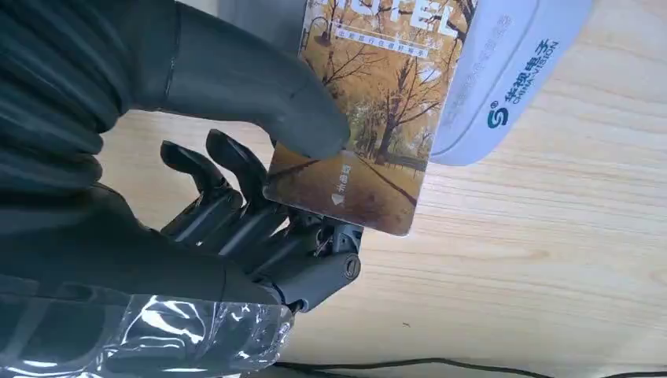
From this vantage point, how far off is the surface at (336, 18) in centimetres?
10.6
